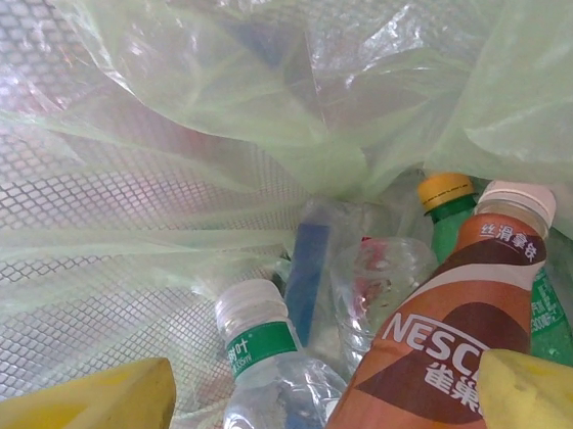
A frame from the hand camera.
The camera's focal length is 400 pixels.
Which side of the brown bottle at (428, 350), right or left, should a spoon go if it must sit between the brown bottle at (428, 350) and the green liner at (325, 105) in the picture?
Answer: left
To get the brown bottle at (428, 350) out of the picture by the shortest sideways route, do I slide it left or right?
Answer: right
If someone said the camera shows the green bottle at (448, 218) on the gripper's left, would you disagree or agree?
Answer: disagree
Looking at this photo, which side of the green bottle at (448, 218) holds the green liner at (325, 105), right or left?
Answer: left
With one ping from a sonar on the camera, would it pick up the echo off the green bottle at (448, 218) after the one off the brown bottle at (428, 350)?
Answer: yes
